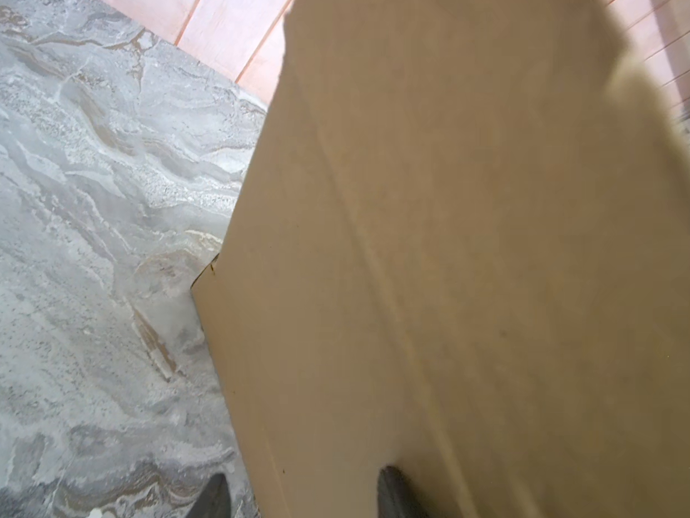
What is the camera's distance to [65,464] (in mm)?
174

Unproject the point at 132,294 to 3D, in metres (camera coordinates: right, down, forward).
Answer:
(-0.142, 0.022, 0.233)

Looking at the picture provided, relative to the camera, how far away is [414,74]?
7.0cm

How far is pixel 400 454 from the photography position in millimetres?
96

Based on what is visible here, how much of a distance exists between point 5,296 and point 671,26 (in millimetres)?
694

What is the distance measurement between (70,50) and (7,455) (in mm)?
265

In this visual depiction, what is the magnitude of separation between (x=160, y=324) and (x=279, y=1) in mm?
301

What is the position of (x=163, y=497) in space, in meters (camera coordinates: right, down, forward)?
(-0.106, 0.129, 0.201)

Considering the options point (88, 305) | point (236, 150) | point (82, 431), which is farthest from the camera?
point (236, 150)

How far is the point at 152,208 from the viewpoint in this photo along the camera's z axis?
269 millimetres

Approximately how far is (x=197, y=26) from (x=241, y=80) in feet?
0.22

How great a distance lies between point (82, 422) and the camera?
18.6cm

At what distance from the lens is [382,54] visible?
74 mm

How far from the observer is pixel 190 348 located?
0.25 metres

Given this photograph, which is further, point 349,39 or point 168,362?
point 168,362

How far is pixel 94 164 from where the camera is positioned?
0.25 metres

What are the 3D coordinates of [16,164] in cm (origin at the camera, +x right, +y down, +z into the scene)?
(-20.3, -5.4, 21.1)

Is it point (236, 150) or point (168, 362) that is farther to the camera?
point (236, 150)

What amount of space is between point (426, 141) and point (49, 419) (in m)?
0.22

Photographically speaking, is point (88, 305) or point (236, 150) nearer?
point (88, 305)

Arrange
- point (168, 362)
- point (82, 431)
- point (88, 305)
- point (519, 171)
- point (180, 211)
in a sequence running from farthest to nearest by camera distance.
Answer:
1. point (180, 211)
2. point (168, 362)
3. point (88, 305)
4. point (82, 431)
5. point (519, 171)

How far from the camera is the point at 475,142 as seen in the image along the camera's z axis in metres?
0.06

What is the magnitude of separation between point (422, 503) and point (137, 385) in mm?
191
